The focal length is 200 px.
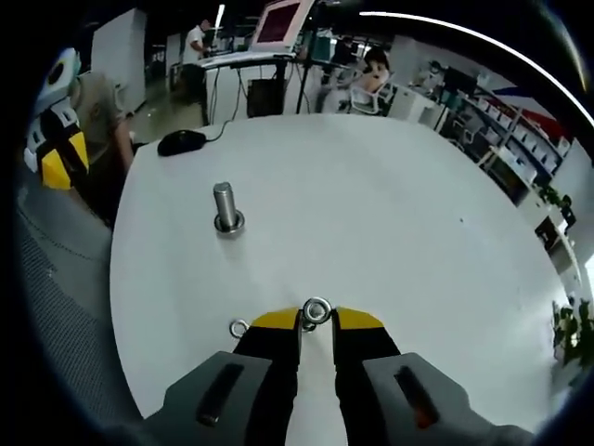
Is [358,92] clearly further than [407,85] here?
No

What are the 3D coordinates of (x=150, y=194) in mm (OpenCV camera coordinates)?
(-260, -44, 237)

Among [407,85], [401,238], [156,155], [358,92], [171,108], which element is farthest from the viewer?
[407,85]

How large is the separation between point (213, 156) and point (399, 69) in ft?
19.49

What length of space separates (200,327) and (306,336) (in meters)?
0.10

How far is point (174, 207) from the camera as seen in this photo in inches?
9.06

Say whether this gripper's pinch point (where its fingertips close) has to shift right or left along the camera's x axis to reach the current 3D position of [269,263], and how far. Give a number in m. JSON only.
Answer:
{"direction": "left", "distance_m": 0.056}

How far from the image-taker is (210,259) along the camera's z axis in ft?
0.64

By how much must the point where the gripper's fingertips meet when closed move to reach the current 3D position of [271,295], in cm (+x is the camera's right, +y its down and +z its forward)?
(-5.1, 1.8, 5.6)

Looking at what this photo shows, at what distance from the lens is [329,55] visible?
4.039 feet

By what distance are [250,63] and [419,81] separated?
5098 mm

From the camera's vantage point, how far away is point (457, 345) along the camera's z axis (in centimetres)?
15.9

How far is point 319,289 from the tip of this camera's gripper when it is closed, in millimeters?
70

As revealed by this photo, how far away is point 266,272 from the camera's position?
19.9cm

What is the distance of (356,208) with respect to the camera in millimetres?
285

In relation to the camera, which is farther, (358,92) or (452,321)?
(358,92)

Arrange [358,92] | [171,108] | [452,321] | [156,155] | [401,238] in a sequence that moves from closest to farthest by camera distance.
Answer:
[452,321], [401,238], [156,155], [358,92], [171,108]

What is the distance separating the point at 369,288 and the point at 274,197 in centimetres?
17.5

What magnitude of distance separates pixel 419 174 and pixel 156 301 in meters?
0.53

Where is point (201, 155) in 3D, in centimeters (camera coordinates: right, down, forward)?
(-20.9, -12.6, 31.9)

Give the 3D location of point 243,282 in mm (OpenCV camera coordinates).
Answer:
(-69, 63, 186)

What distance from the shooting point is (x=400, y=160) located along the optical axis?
432mm

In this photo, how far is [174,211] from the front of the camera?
226mm

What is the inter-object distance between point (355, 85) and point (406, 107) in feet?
4.80

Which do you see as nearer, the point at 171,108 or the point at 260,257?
the point at 260,257

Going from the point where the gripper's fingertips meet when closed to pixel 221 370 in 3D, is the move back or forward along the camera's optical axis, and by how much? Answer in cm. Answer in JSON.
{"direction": "back", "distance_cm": 8.1}

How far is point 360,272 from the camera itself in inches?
8.53
